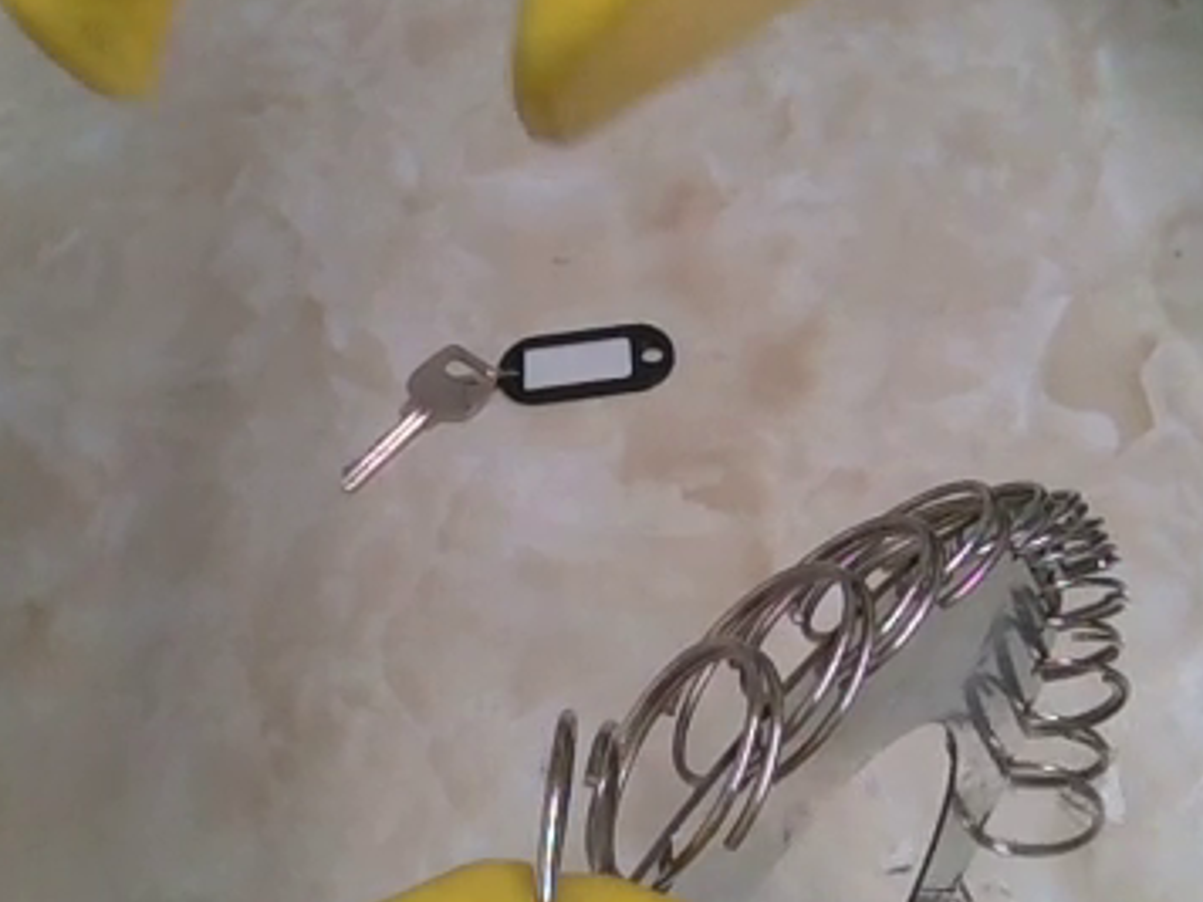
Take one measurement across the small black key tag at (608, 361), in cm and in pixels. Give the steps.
Real size ≈ 4.9 cm
Edges: (497, 376), (674, 353)
Size in the image = √((674 - 497)² + (376 - 353)²) = 178 px
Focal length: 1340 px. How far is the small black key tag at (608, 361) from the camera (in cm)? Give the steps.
Distance from the camera = focal length · real size / size in the image = 1340 · 4.9 / 178 = 36.9 cm
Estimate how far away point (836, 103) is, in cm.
40.6
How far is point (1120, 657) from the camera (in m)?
0.29
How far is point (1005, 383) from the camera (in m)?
0.34
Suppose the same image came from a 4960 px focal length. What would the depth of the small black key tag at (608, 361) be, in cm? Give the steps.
Distance from the camera = focal length · real size / size in the image = 4960 · 4.9 / 178 = 136.5 cm
